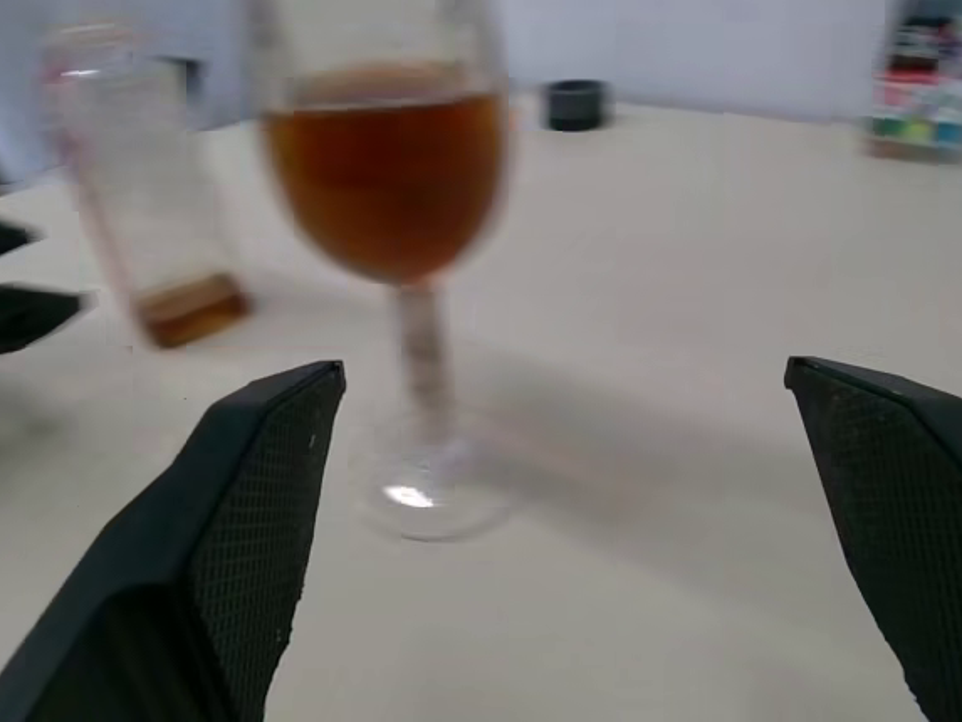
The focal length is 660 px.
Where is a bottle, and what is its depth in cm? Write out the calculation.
Pixel: (145, 197)
Edge pixels: (90, 26), (191, 341)
Apparent size = sqrt((191 - 90)^2 + (341 - 26)^2) = 331 px
True size: about 16.3 cm
Distance = focal length * true size / apparent size = 660 * 16.3 / 331 = 32.5 cm
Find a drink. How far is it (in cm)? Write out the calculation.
Pixel: (190, 311)
Edge pixels: (185, 283), (200, 336)
Apparent size = sqrt((200 - 185)^2 + (336 - 283)^2) = 55 px
True size: about 3.0 cm
Distance = focal length * true size / apparent size = 660 * 3.0 / 55 = 36.0 cm
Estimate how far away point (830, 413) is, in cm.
9.1
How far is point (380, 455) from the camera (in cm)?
26.1
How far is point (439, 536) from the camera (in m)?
0.224
